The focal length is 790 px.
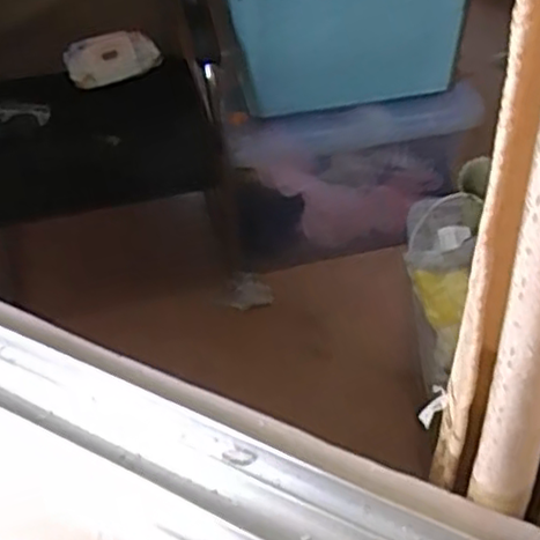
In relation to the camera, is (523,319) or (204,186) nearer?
(523,319)

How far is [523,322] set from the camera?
0.35 meters

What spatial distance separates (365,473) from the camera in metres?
0.48

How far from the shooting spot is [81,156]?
1639mm

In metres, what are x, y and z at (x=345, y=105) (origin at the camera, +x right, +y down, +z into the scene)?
(0.163, -0.357, 1.692)

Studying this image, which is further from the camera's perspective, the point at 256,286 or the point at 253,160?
the point at 256,286

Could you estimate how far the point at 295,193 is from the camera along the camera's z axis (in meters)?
1.75

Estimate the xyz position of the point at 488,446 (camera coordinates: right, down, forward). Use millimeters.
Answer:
(118, 95, 427)

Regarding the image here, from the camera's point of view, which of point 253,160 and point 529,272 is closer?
point 529,272

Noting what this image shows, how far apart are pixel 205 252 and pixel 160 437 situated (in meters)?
1.32

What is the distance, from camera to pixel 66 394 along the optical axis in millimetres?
532

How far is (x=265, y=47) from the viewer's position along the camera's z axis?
160.2cm

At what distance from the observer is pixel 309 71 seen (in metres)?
1.65

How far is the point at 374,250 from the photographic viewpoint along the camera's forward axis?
6.209 feet

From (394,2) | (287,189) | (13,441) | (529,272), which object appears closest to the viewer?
(529,272)

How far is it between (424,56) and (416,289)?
58.9 centimetres

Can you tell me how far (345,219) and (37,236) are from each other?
26.82 inches

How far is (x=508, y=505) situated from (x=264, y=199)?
130.6 cm

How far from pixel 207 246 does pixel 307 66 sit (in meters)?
0.46

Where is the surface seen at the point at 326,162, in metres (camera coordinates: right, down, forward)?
(0.125, -0.238, 1.728)

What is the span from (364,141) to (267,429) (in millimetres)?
1290

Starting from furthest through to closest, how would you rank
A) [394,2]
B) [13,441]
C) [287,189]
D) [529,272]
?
[287,189] → [394,2] → [13,441] → [529,272]

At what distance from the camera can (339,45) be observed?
162.5 cm
